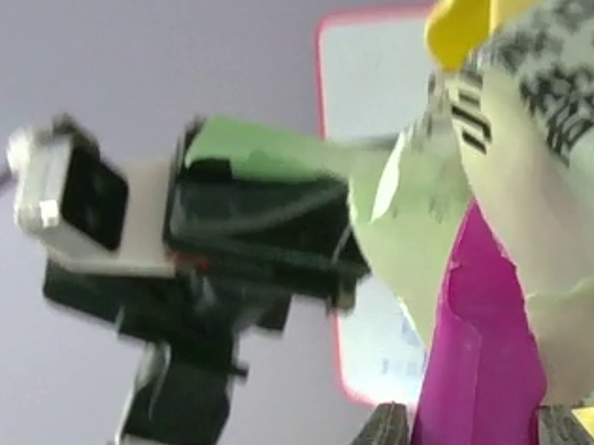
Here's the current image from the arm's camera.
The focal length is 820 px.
(1) Range to the point at <102, 408> in centimetres?
Solution: Somewhere near 100.3 cm.
(2) If I'm looking through this camera, how far away is the point at <410, 355> in centimetres?
Solution: 87.5 cm from the camera.
(3) How far back from the lens is the point at <4, 91> in centimetres?
Solution: I'd say 104.4 cm.
(4) What is the Euclidean distance between the point at <4, 91> and the point at <49, 19> in centimetres?
Solution: roughly 9.6 cm
(5) Determine whether the point at <519, 204> is located at a distance greater than 30 cm from the camera. Return a boolean.
Solution: False
(6) How far back from the lens is the point at <49, 19> in centimetres?
Solution: Looks like 104.9 cm.
